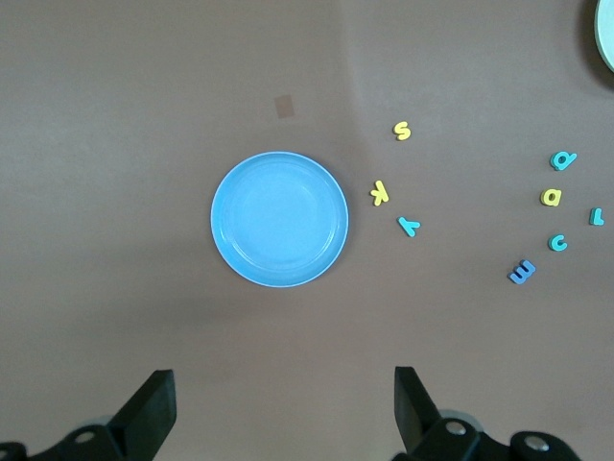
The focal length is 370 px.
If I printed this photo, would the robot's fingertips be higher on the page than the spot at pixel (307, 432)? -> yes
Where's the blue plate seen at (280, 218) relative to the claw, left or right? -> left
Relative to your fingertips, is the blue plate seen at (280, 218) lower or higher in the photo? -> higher
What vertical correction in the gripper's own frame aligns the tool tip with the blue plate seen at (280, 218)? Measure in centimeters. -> 5.2 centimeters up
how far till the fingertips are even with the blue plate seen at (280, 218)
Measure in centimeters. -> ~39.6 centimeters
